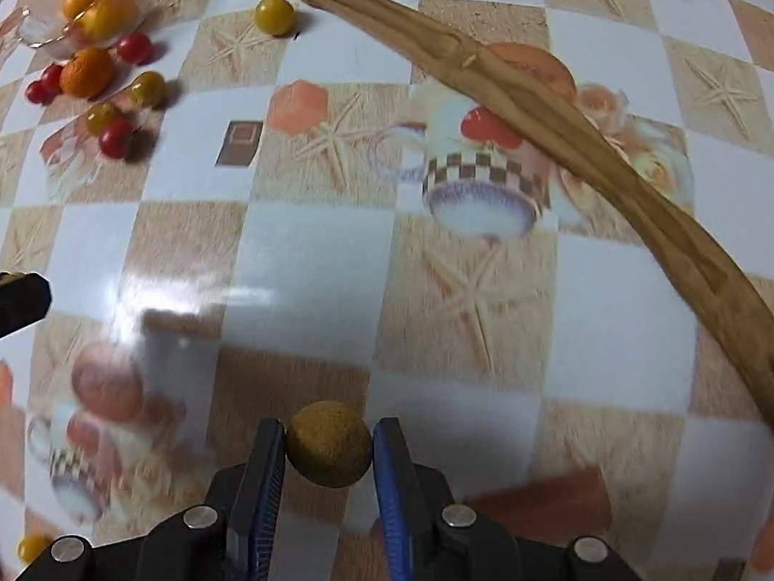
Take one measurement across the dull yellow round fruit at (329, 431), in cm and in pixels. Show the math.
Actual size ≈ 2.5 cm
Opposite edges: (329, 401), (329, 486)
Apparent size = 486 - 401 = 85 px
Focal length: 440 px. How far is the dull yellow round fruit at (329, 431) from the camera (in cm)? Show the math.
Depth = focal length × actual size / apparent size = 440 × 2.5 / 85 = 12.9 cm
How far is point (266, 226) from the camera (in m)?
0.189
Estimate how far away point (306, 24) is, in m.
0.198
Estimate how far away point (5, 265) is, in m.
0.243
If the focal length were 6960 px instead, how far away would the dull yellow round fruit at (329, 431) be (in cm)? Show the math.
Depth = focal length × actual size / apparent size = 6960 × 2.5 / 85 = 204.7 cm
